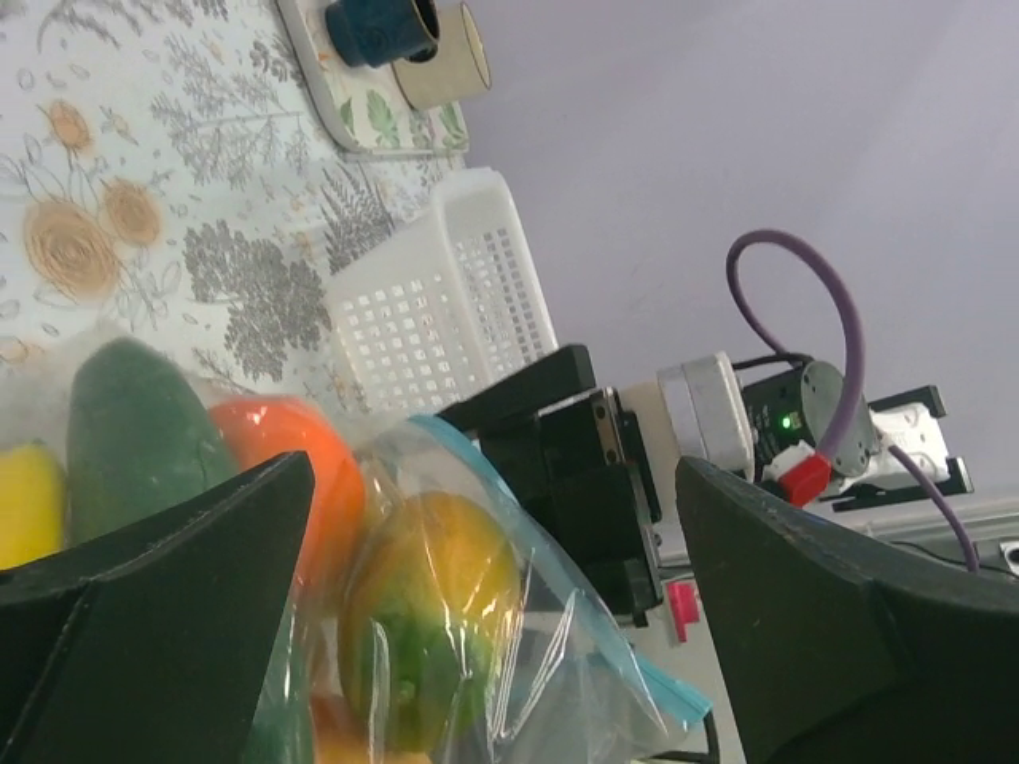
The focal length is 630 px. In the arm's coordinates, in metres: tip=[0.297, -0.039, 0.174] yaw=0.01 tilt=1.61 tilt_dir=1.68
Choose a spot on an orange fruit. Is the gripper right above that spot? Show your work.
Orange fruit: pixel (263, 428)
Where the gripper would land: (6, 582)
Offset right in the image ≈ -0.002 m
Offset up in the image ≈ 0.034 m
Image right, in the arm's axes = (cos(yaw), sin(yaw)) = (cos(0.01), sin(0.01)) = (1.000, 0.010)
Image up, in the arm's axes = (-sin(yaw), cos(yaw)) = (-0.010, 1.000)
Move = offset right × image right + offset up × image up = -0.002 × (1.000, 0.010) + 0.034 × (-0.010, 1.000) = (-0.002, 0.034) m
New position = tip + move = (0.297, -0.039) + (-0.002, 0.034) = (0.295, -0.005) m
Distance to move = √((-0.002)² + 0.034²) = 0.034 m
Lined up (within 0.02 m)? 0.034 ≥ 0.02, so no
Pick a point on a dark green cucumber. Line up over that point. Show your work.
Dark green cucumber: pixel (147, 449)
Where the gripper would land: (6, 582)
Offset right in the image ≈ -0.025 m (as if seen from straight overhead; perspective puts the point's pixel right of the landing spot)
Offset up in the image ≈ 0.011 m
Image right, in the arm's axes = (cos(yaw), sin(yaw)) = (cos(0.01), sin(0.01)) = (1.000, 0.010)
Image up, in the arm's axes = (-sin(yaw), cos(yaw)) = (-0.010, 1.000)
Move = offset right × image right + offset up × image up = -0.025 × (1.000, 0.010) + 0.011 × (-0.010, 1.000) = (-0.025, 0.011) m
New position = tip + move = (0.297, -0.039) + (-0.025, 0.011) = (0.272, -0.028) m
Distance to move = √((-0.025)² + 0.011²) = 0.027 m
Lined up already (within 0.02 m)? 0.027 ≥ 0.02, so no
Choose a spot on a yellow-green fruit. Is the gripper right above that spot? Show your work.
Yellow-green fruit: pixel (430, 616)
Where the gripper would land: (6, 582)
Offset right in the image ≈ 0.043 m
Offset up in the image ≈ -0.013 m
Image right, in the arm's axes = (cos(yaw), sin(yaw)) = (cos(0.01), sin(0.01)) = (1.000, 0.010)
Image up, in the arm's axes = (-sin(yaw), cos(yaw)) = (-0.010, 1.000)
Move = offset right × image right + offset up × image up = 0.043 × (1.000, 0.010) + (-0.013) × (-0.010, 1.000) = (0.043, -0.013) m
New position = tip + move = (0.297, -0.039) + (0.043, -0.013) = (0.340, -0.052) m
Distance to move = √(0.043² + (-0.013)²) = 0.045 m
Lined up (within 0.02 m)? 0.045 ≥ 0.02, so no
